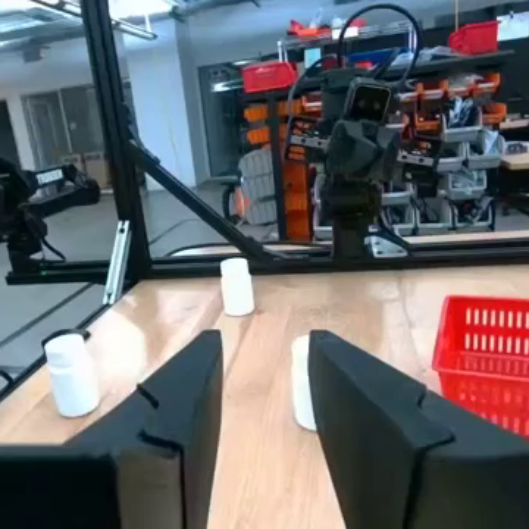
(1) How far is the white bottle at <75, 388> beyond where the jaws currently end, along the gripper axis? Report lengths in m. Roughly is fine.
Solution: About 0.28 meters.
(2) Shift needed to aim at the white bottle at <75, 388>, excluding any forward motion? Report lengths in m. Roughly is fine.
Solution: Shift 0.14 meters to the left and 0.21 meters down.
